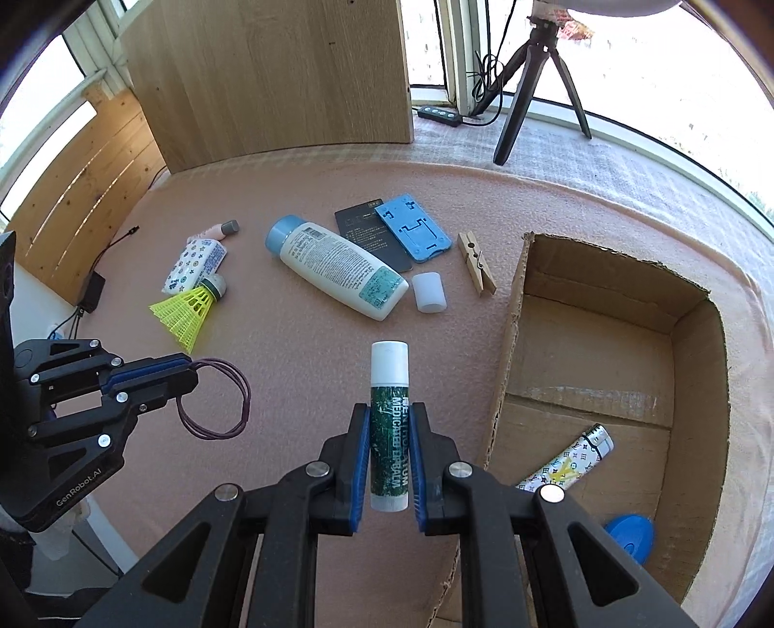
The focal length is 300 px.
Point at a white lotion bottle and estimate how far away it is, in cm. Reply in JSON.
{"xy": [332, 262], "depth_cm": 22.2}
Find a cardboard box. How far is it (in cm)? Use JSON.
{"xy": [614, 341], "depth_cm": 17.9}
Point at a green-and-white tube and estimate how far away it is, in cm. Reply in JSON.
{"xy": [388, 356], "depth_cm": 11.9}
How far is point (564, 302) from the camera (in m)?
0.20
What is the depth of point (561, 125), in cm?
30.5
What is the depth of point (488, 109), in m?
0.33
